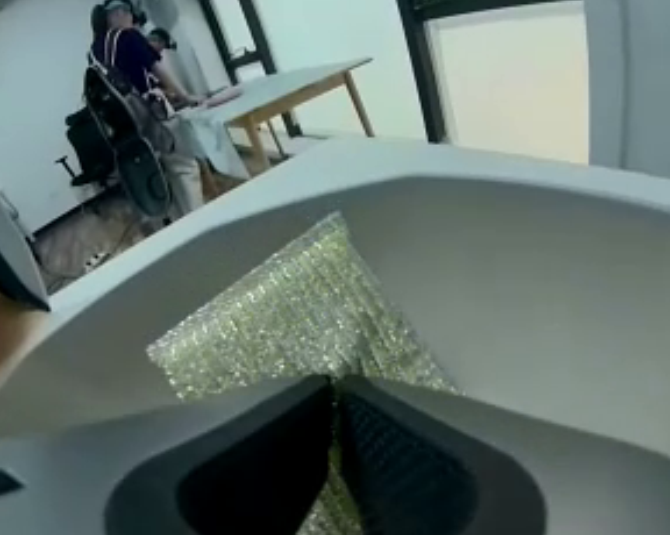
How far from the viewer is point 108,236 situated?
2.811 m

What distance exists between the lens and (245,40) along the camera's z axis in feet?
8.928

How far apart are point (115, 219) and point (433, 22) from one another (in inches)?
124.05

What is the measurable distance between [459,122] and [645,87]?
1010mm

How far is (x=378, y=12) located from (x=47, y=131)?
12.460ft

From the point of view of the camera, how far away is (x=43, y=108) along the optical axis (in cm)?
297.7

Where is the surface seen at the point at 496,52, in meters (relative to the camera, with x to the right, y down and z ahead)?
(0.716, -0.924, 1.269)

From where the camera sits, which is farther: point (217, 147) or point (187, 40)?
point (187, 40)

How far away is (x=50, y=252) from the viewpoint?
299.0 centimetres

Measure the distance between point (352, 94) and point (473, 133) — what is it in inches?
26.14

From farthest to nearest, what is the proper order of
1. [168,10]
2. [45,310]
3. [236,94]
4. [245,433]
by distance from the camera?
1. [168,10]
2. [236,94]
3. [45,310]
4. [245,433]

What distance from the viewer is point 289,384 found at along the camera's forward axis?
107mm

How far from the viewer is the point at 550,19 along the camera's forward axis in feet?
3.290

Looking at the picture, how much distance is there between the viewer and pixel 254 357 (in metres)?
0.138

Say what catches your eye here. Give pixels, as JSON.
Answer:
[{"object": "mesh", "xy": [278, 319]}]

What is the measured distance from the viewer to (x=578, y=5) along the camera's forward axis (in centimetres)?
89.1

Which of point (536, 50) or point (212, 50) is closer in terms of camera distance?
point (536, 50)

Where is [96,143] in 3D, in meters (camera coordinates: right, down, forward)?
(-2.628, -1.276, 3.260)
